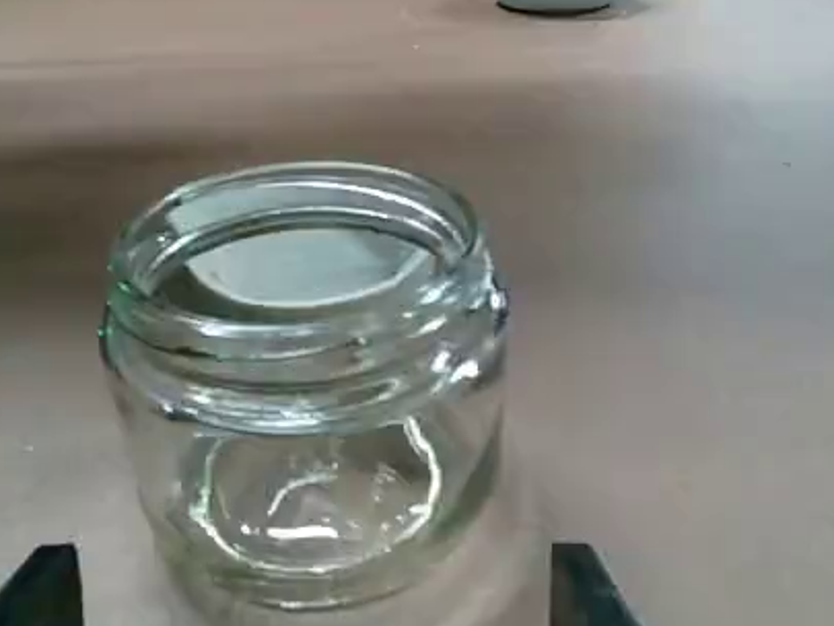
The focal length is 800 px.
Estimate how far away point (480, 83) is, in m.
0.469
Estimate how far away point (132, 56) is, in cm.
57.1
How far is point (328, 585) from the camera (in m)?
0.168
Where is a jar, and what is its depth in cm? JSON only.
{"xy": [305, 322], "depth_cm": 18.6}
